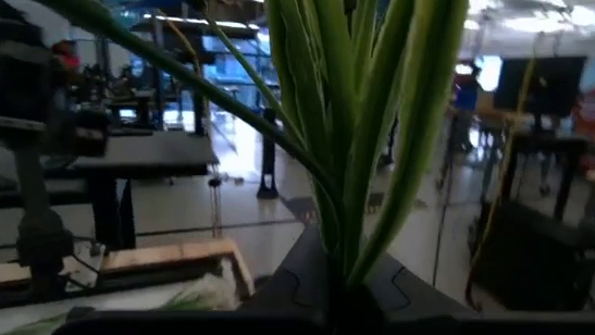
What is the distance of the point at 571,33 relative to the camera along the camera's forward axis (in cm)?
394.2

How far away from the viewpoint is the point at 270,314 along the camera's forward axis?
0.035 meters

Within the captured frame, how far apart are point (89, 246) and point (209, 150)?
2.313 feet

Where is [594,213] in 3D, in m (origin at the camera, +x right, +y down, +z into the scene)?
(1.812, 0.282, 2.127)

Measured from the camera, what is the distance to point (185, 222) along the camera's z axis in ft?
10.105

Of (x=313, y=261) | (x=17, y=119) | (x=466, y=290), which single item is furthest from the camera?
(x=466, y=290)

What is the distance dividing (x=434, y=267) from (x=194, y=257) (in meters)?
2.173

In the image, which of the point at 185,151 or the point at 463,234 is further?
the point at 463,234

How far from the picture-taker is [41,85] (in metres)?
0.433

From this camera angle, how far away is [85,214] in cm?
114.7

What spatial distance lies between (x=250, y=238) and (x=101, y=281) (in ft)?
7.127

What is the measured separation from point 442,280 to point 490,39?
9.919 ft

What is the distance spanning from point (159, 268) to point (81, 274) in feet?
0.512

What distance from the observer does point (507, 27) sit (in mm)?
3981

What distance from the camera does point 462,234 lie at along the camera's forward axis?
10.258 feet

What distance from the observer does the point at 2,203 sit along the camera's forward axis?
3.452ft

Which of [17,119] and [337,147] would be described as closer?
[337,147]

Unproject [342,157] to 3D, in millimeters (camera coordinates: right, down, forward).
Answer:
(11, -3, 89)

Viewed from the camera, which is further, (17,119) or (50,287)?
(50,287)

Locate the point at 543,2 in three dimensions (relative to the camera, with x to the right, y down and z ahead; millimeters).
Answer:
(2685, -1801, 3874)

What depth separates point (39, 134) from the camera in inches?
16.93

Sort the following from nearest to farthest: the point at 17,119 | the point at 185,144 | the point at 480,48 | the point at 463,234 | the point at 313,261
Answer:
the point at 313,261 < the point at 17,119 < the point at 185,144 < the point at 463,234 < the point at 480,48

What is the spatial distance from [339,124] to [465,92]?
4.169 meters
